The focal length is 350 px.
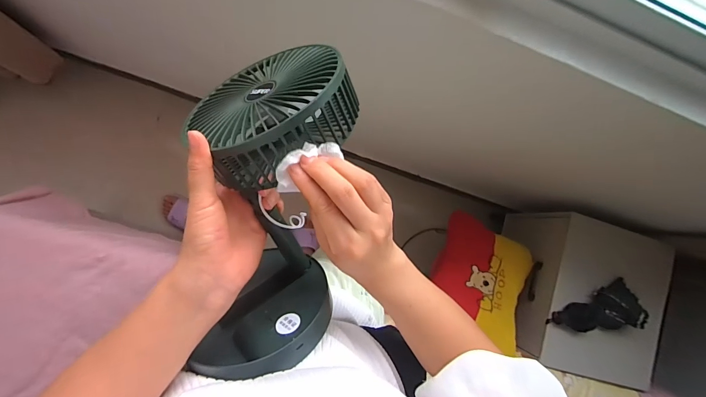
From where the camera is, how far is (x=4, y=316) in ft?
2.304

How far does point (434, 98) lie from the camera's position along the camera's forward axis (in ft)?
4.042

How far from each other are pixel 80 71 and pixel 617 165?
5.629 feet

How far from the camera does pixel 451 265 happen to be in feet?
3.559

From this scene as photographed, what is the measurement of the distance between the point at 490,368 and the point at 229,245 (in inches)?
11.15

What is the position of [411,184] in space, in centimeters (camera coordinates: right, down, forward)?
(23.6, -5.5, 139.7)

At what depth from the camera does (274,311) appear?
35.5 cm

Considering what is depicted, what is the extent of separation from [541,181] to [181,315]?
1.296 metres

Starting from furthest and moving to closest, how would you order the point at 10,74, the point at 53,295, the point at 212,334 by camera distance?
the point at 10,74, the point at 53,295, the point at 212,334

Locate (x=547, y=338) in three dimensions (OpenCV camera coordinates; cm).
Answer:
(58.0, 41.8, 103.8)

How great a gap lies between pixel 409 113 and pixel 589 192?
667 mm

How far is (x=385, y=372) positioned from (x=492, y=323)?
2.295 feet

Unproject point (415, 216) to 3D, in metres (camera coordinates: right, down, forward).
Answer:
(0.257, 0.074, 1.438)

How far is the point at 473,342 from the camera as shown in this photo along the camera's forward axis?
1.249 ft

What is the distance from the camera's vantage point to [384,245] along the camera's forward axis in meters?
0.296

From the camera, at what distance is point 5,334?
700 mm

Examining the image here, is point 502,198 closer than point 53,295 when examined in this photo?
No

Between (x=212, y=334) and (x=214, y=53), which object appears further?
(x=214, y=53)

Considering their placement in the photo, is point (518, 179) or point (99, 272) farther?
point (518, 179)

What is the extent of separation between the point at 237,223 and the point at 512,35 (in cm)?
45.6

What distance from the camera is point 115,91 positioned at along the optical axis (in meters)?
1.243

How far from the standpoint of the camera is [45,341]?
72.3 centimetres

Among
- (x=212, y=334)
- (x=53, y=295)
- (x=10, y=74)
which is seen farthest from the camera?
(x=10, y=74)
